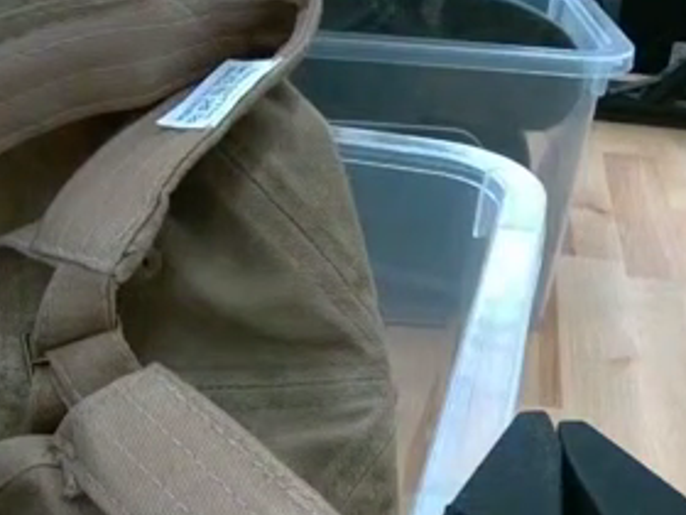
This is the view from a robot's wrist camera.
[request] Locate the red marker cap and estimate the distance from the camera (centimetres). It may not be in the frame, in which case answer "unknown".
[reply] unknown
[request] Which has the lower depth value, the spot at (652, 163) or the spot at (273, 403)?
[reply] the spot at (273, 403)
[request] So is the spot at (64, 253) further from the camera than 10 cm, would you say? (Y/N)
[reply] Y
